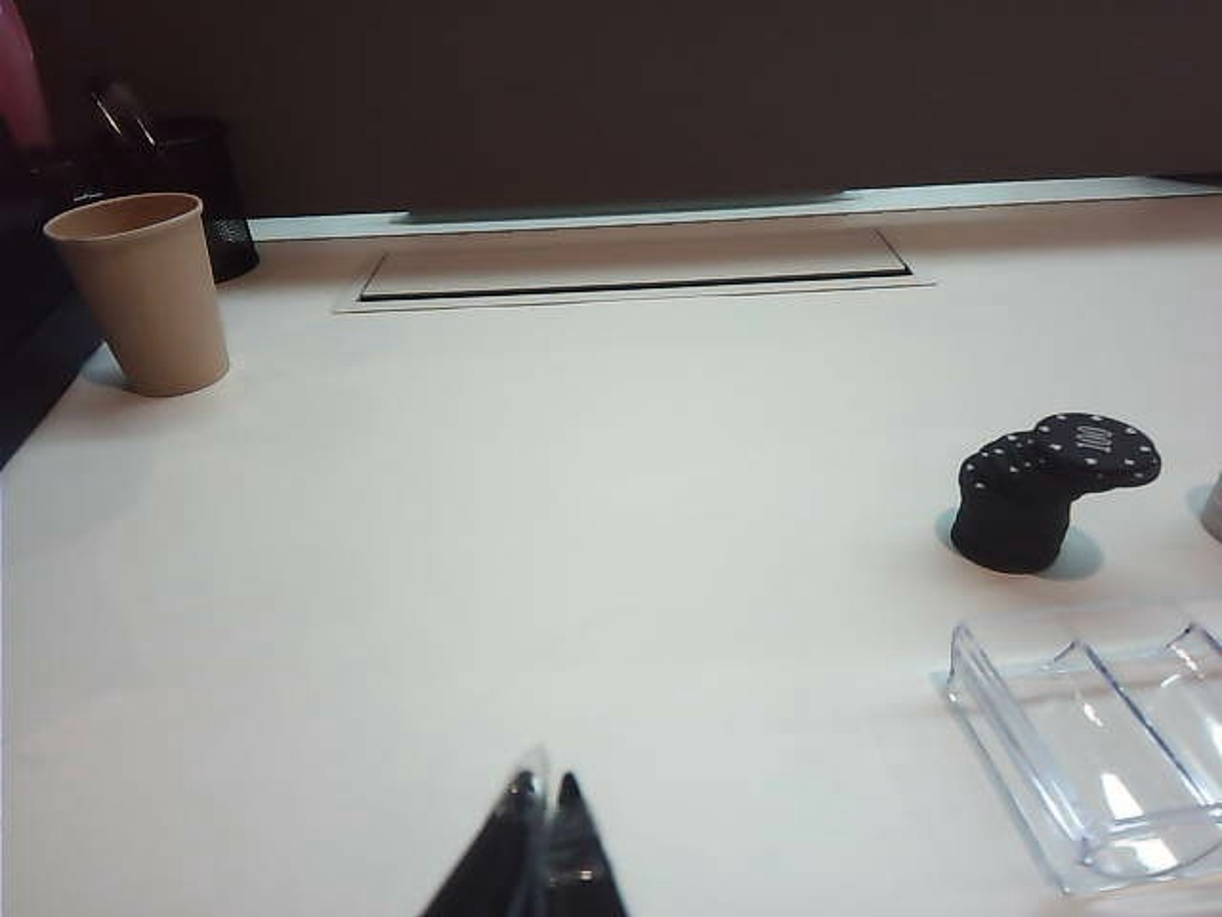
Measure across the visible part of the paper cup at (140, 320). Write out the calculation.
True span ≈ 11.0 cm
Edge pixels: (120, 197), (153, 397)
Apparent span = √((153 − 120)² + (397 − 197)²) = 203 px
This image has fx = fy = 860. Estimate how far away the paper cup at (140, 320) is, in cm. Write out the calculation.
Distance from the camera = focal length × true span ÷ apparent span = 860 × 11.0 ÷ 203 = 46.6 cm
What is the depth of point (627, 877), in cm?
23.1
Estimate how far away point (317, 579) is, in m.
0.34
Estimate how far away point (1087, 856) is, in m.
0.23
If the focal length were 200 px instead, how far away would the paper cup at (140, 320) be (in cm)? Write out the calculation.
Distance from the camera = focal length × true span ÷ apparent span = 200 × 11.0 ÷ 203 = 10.8 cm
